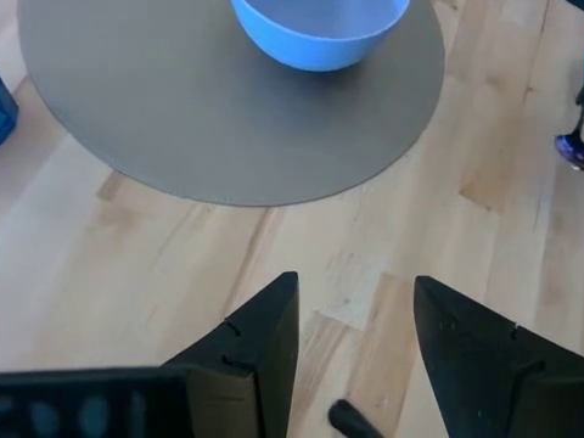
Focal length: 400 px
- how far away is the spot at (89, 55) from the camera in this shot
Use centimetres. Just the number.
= 33.7
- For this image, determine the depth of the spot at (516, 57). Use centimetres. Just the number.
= 39.8
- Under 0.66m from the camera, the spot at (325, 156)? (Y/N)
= Y
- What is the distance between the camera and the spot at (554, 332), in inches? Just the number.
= 12.0
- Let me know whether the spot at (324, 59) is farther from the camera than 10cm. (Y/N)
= Y
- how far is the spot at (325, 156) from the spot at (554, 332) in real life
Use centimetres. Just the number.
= 23.9
